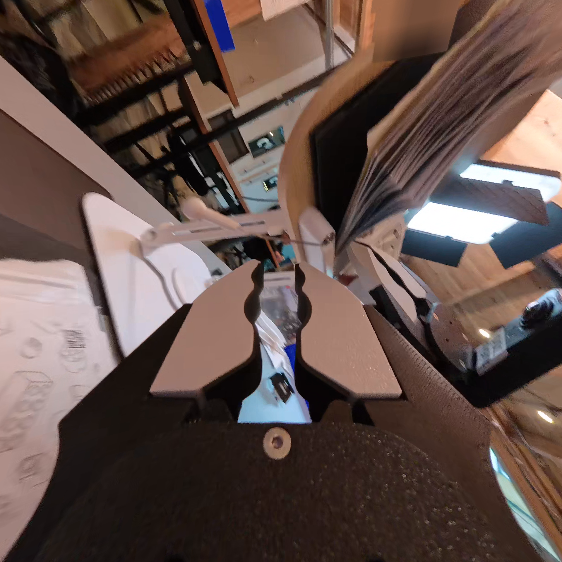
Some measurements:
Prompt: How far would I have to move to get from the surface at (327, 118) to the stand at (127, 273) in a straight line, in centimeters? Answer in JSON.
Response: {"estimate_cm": 18.5}

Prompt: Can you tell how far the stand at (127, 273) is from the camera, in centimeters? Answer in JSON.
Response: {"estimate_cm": 19.5}

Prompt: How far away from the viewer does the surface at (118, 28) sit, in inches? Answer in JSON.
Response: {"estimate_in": 120.2}

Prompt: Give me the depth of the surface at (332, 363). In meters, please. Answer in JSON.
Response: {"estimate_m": 0.070}

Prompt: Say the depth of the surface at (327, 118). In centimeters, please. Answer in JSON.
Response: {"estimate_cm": 11.7}

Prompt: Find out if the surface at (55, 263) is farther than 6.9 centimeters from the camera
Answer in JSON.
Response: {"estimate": true}

